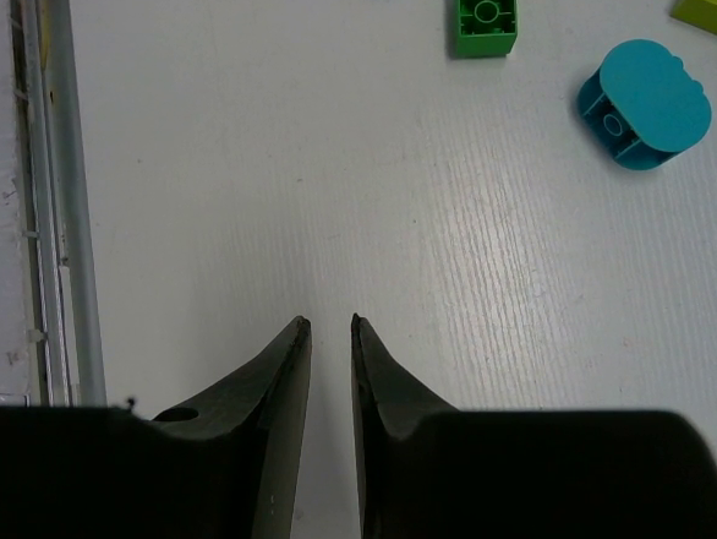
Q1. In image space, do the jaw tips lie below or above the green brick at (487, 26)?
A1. below

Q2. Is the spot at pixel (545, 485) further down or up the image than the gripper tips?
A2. down

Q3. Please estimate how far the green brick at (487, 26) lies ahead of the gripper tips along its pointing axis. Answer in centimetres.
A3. 19.4 centimetres

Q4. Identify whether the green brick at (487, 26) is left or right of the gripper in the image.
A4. right

